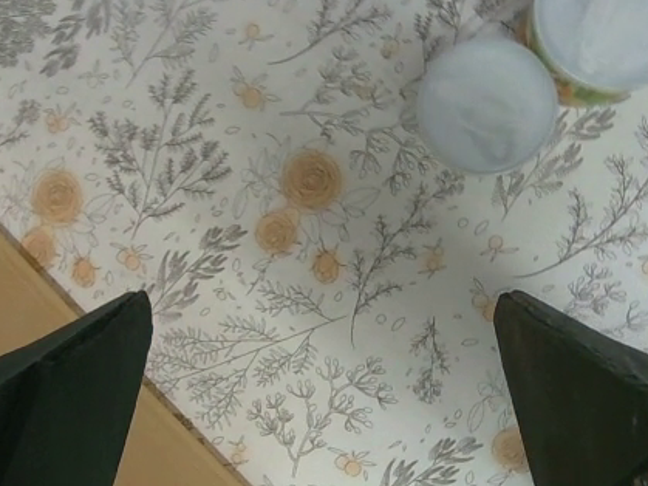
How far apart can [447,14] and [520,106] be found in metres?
0.101

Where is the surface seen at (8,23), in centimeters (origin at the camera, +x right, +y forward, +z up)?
(-22.1, 41.8, 15.3)

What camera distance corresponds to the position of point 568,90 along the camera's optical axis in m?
0.306

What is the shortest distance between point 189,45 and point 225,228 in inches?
4.80

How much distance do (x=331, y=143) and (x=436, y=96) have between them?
3.91 inches

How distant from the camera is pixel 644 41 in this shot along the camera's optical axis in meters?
0.263

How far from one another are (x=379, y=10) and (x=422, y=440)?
0.893 feet

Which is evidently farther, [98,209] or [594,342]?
[98,209]

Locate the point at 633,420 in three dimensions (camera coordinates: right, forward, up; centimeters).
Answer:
(4.4, 8.6, -2.5)

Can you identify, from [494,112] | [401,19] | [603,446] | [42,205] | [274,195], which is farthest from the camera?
[42,205]

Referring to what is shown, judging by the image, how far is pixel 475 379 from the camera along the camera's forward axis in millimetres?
380

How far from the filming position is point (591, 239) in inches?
14.11

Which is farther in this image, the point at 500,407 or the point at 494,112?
the point at 500,407

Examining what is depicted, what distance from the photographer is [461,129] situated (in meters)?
0.298

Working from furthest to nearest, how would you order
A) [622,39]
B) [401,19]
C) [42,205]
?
[42,205] > [401,19] > [622,39]

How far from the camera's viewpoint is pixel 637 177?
0.350 metres

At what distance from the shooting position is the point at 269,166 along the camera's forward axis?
1.285 feet

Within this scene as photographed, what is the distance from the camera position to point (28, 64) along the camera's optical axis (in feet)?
1.370

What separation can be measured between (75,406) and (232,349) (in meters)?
0.307

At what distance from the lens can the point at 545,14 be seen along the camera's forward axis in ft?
0.893

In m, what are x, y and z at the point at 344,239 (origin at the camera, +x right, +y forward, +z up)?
(0.013, 0.387, 0.003)

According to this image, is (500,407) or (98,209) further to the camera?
(98,209)

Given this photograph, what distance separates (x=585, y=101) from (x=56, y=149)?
34.2cm
